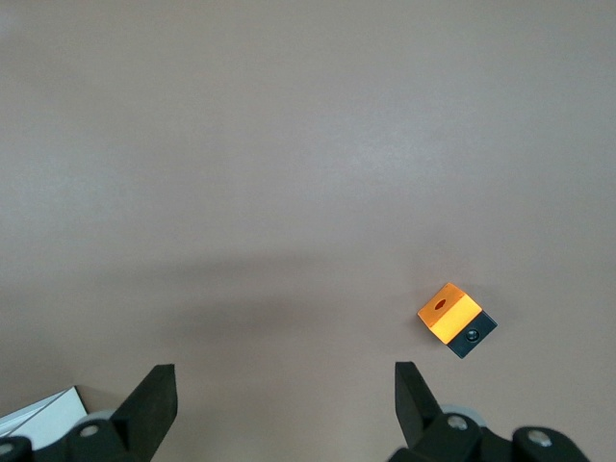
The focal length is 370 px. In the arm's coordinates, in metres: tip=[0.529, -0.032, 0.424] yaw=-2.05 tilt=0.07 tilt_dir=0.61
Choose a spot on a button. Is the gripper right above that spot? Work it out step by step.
Button: pixel (471, 338)
Spot straight below the gripper: (318, 247)
Offset right in the image ~ 0.216 m
Offset up in the image ~ -0.120 m
Image right, in the arm's axes = (cos(yaw), sin(yaw)) = (cos(-2.05), sin(-2.05)) = (-0.461, -0.887)
Image up, in the arm's axes = (-sin(yaw), cos(yaw)) = (0.887, -0.461)
Move = offset right * image right + offset up * image up = 0.216 * (-0.461, -0.887) + (-0.120) * (0.887, -0.461) = (-0.206, -0.136) m
Goal = tip + move = (0.529, -0.032) + (-0.206, -0.136) = (0.323, -0.168) m
Length of the move = sqrt((-0.206)**2 + (-0.136)**2) = 0.247 m
Lined up (within 0.02 m)? 0.247 >= 0.02, so no
